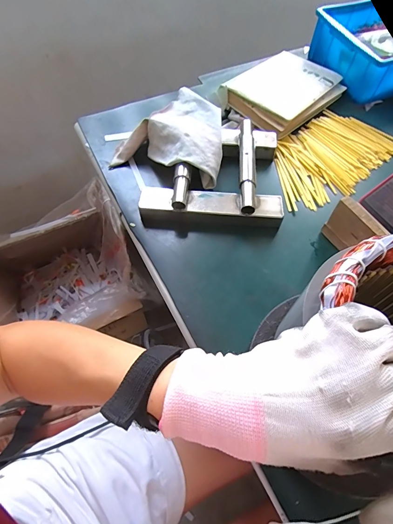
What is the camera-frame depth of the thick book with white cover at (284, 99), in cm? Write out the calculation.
Edges: (243, 116), (326, 68)
True span across the line of sight ≈ 17.6 cm
Span in the image = √((326 - 243)² + (116 - 68)²) = 96 px
Focal length ≈ 310 px
Distance from the camera = focal length · true span / span in the image = 310 · 17.6 / 96 = 56.8 cm
